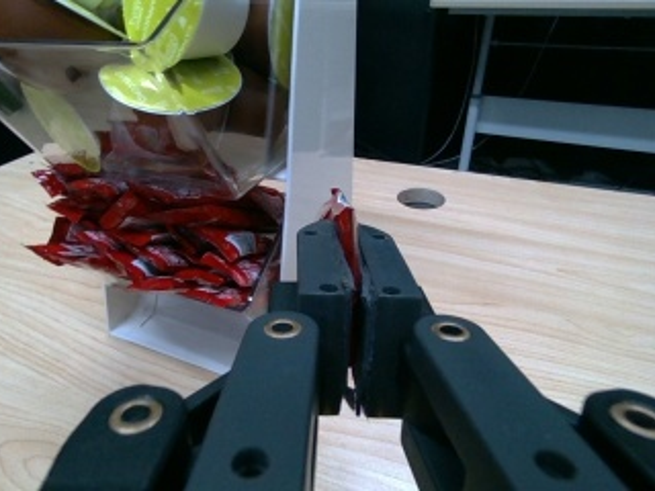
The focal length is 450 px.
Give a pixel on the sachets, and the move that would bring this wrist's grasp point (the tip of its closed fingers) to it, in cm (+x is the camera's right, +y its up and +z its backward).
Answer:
(164, 240), offset (-8.8, 0.9, -11.5)

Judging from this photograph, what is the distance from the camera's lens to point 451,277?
0.362 m

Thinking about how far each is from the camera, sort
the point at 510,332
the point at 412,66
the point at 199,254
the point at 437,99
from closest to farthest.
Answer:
the point at 199,254 → the point at 510,332 → the point at 412,66 → the point at 437,99

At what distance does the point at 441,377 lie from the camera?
6.4 cm

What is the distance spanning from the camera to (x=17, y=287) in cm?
35.6

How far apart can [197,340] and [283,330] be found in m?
0.247

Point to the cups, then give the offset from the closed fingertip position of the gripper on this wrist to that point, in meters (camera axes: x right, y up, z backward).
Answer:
(168, 76), offset (-0.060, 0.067, -0.044)

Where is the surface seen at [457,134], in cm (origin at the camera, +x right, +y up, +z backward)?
(54.1, 46.7, -188.7)

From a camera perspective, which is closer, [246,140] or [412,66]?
[246,140]

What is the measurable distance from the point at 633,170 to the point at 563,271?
76.02 inches

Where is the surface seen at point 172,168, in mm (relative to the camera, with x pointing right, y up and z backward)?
(-70, 35, -199)

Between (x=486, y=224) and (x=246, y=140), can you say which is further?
(x=486, y=224)

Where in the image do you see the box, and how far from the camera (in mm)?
(320,113), 238 mm

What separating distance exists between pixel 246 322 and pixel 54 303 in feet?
0.527

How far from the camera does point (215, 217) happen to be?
21.7 centimetres

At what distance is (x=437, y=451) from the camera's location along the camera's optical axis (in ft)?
0.232

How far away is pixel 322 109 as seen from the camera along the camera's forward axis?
0.783 ft

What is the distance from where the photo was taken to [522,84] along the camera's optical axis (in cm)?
177.6

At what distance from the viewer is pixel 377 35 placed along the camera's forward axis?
1.535m

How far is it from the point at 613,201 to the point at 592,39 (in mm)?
1502
